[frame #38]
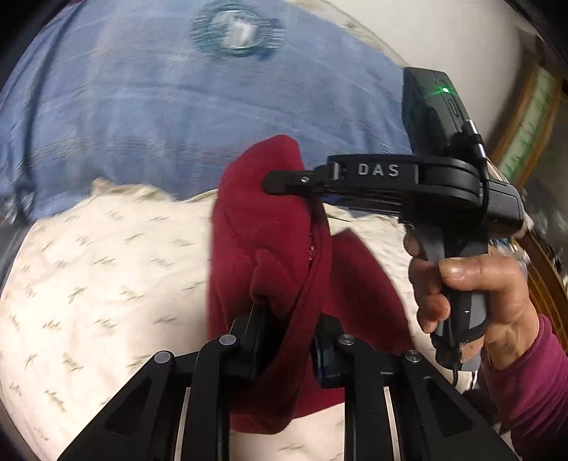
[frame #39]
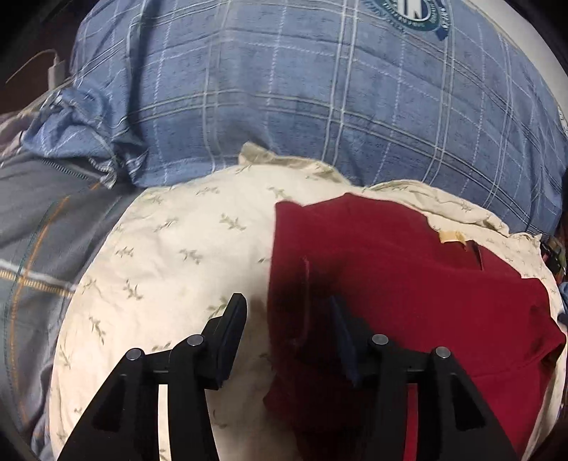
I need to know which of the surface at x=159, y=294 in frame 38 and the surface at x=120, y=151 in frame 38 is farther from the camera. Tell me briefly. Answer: I think the surface at x=120, y=151 in frame 38.
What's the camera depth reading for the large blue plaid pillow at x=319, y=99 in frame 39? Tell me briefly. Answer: Close to 9.6 inches.
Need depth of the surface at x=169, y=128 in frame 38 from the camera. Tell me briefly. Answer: 9.4 inches or so.
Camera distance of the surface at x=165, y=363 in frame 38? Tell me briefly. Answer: About 2.5 inches.
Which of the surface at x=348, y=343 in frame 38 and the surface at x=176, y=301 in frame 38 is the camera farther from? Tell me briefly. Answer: Probably the surface at x=176, y=301 in frame 38.
